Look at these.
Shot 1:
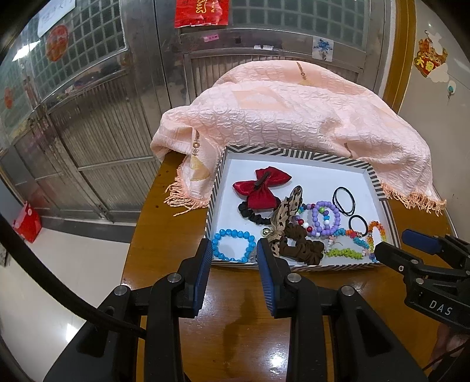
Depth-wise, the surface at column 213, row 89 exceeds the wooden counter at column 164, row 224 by 10.4 centimeters.
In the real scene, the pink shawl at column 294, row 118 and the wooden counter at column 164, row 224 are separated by 30.3 centimeters, point to point.
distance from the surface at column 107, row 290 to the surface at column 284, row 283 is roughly 136.7 centimeters
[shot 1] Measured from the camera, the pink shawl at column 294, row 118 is 30.3 centimeters away.
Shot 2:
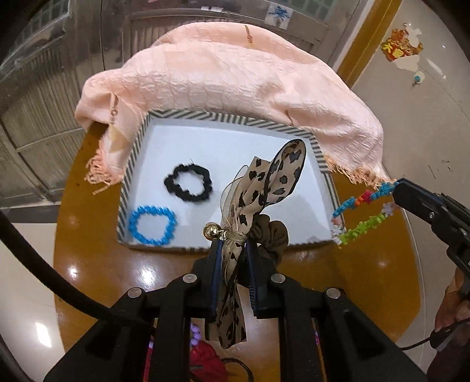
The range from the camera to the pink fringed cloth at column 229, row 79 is 25.3 centimeters.
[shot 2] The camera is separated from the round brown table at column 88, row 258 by 17.6 centimeters.
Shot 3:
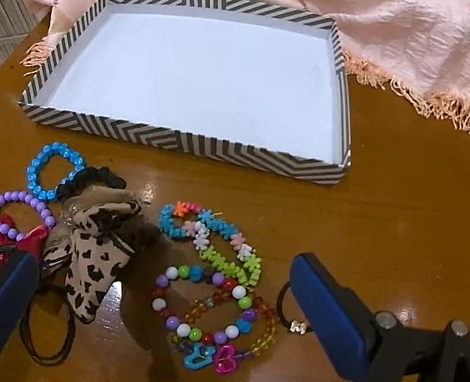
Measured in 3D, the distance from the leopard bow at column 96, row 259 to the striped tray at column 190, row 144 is 13.9 centimeters.
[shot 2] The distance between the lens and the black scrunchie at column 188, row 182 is 26.3 centimeters.
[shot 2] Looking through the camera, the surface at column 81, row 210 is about 20.2 centimeters away.
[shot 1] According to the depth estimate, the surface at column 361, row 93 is 40.0 centimeters from the camera.
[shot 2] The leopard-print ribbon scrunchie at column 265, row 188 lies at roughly 10.4 centimeters from the camera.
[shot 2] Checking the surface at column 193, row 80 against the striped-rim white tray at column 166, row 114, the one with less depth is the surface at column 193, row 80.
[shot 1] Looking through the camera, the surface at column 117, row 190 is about 95.0 centimeters away.
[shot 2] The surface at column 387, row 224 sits 35.0 centimeters from the camera.
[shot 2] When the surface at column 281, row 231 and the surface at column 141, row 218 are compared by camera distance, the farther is the surface at column 141, row 218.
